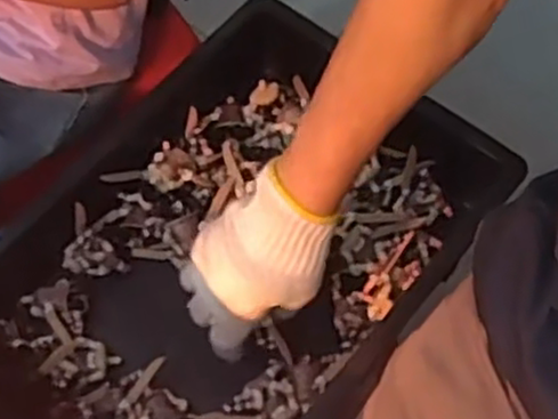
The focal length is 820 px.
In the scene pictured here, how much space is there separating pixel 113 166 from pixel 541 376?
432mm

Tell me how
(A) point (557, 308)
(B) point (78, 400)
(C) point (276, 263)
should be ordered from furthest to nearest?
1. (B) point (78, 400)
2. (C) point (276, 263)
3. (A) point (557, 308)

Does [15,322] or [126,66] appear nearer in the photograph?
[15,322]

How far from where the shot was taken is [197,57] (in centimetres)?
78.3

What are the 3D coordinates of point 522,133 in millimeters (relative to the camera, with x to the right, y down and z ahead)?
(374, -117, 1254)

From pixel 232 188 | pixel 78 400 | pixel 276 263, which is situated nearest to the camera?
pixel 276 263

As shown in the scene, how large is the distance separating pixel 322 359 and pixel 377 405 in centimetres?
15.1

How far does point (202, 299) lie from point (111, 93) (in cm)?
26.3

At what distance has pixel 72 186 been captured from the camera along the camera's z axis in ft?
2.356

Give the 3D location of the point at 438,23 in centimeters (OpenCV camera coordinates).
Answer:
(9.4, -10.9, 48.4)

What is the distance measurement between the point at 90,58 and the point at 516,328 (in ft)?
1.497

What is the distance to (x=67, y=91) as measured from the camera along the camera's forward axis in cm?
77.0

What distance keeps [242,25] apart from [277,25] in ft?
0.115

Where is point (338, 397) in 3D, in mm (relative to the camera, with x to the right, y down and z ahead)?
(46, 145, 622)

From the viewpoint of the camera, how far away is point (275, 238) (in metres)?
0.593

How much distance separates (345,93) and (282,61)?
0.304 metres

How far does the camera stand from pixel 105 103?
0.809 metres

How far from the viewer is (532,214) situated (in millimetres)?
497

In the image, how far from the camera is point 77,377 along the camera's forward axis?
0.703 m

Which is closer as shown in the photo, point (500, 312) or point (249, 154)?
point (500, 312)

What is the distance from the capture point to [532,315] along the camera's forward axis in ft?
1.559

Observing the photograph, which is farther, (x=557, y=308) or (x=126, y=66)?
(x=126, y=66)

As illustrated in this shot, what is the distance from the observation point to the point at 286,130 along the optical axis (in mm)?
755
